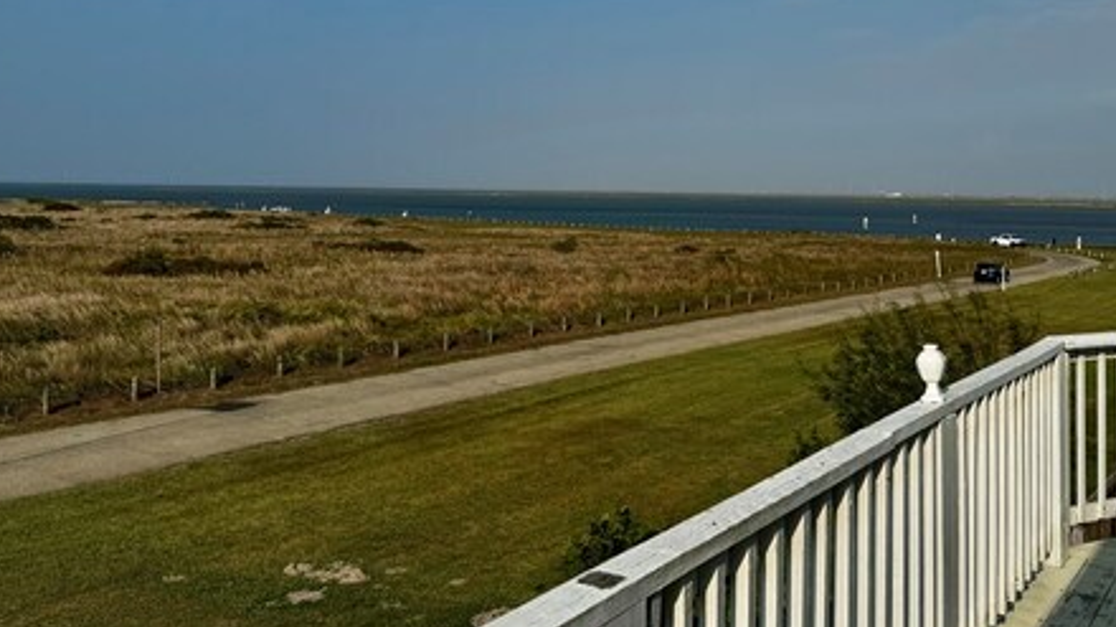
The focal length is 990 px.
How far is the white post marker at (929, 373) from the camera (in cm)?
315.1
